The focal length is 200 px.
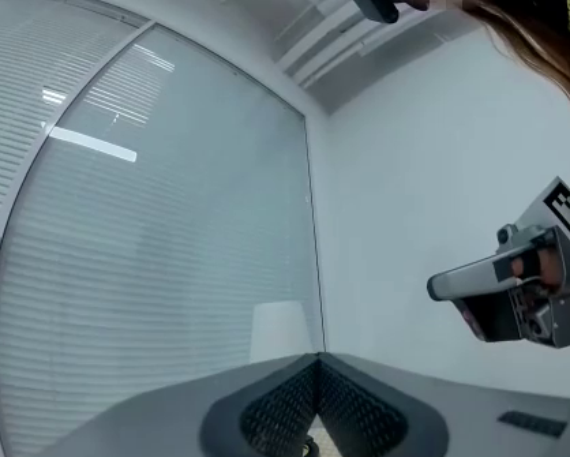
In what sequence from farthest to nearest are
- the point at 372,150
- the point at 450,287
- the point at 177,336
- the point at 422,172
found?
the point at 372,150
the point at 422,172
the point at 177,336
the point at 450,287

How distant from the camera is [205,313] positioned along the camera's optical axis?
567 millimetres

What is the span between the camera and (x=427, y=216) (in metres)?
0.864

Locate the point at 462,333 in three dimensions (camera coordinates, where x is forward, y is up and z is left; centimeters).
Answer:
(56.7, -40.8, -70.4)

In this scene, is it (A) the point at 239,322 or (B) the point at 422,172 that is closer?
(A) the point at 239,322

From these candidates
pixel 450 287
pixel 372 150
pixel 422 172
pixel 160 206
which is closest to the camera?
pixel 450 287

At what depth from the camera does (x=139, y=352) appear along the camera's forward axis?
41.3cm

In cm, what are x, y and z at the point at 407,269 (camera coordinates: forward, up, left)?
(85.1, -18.5, -57.5)

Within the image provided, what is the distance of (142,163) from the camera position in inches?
23.35

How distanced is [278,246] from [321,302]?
0.323 meters

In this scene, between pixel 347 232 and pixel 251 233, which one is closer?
pixel 251 233

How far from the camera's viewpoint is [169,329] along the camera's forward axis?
1.592 feet

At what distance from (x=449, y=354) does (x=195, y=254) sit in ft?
3.360

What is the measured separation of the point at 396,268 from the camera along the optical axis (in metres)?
0.892

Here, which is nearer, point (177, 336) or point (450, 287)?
point (450, 287)

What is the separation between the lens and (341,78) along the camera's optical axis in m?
1.751

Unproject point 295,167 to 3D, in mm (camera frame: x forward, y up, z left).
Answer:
(1133, 341, -52)

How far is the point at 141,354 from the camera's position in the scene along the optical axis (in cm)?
41.4

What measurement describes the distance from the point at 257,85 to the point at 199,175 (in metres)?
0.836

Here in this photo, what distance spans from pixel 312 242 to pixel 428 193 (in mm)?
650

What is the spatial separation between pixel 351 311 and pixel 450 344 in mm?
510

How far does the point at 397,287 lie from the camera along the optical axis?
84.5 cm

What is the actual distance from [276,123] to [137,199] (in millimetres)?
884
